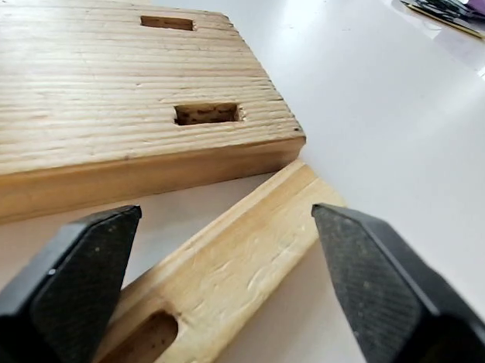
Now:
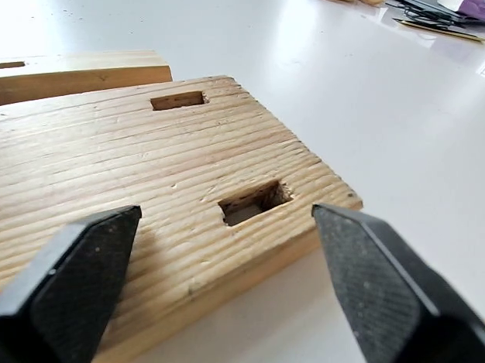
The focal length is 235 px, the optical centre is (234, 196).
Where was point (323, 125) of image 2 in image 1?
[310, 96]
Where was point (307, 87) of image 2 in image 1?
[301, 55]
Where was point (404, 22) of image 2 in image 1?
[410, 7]
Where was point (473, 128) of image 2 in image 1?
[455, 120]
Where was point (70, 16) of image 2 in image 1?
out of view
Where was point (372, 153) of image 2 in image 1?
[352, 130]
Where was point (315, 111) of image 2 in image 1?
[305, 81]
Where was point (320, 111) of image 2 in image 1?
[309, 82]
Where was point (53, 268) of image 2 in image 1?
on the gripper
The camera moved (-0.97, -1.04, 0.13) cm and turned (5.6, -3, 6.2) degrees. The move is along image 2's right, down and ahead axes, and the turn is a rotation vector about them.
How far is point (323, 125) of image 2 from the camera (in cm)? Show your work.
In image 1: (310, 96)
Lens distortion: small
With the camera's turn undone = (310, 96) rotated by (-5.6, 3, -6.2) degrees = (311, 113)
Shift in x = 311 - 323 = -12 px
Pixels from centre = 311 - 234 = 77 px
Depth = (focal length × move right - pixels from centre × move ahead) / shift = (235 × (-0.97) - 77 × 0.13) / (-12) = (-227.95 - 10.01) / (-12) = -237.96 / (-12) = 19.8 cm
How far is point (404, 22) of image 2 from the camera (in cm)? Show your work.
In image 1: (410, 7)
Lens distortion: small
With the camera's turn undone = (410, 7) rotated by (-5.6, 3, -6.2) degrees = (396, 19)
Shift in x = 396 - 404 = -8 px, too small to triangulate
Estimated depth ≈ 44.5 cm
